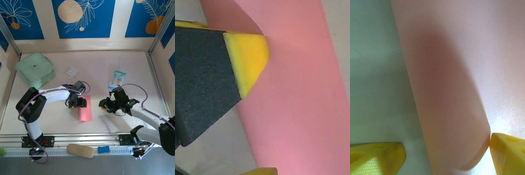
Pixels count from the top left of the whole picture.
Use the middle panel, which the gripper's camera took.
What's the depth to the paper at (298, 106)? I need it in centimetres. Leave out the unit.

21.1

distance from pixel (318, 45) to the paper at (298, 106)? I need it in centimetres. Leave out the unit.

5.1

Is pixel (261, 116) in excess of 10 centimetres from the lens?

Yep

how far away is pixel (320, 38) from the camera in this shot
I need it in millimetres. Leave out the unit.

171

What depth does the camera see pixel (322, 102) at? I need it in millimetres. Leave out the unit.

190

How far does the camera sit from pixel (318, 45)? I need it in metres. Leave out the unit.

0.174

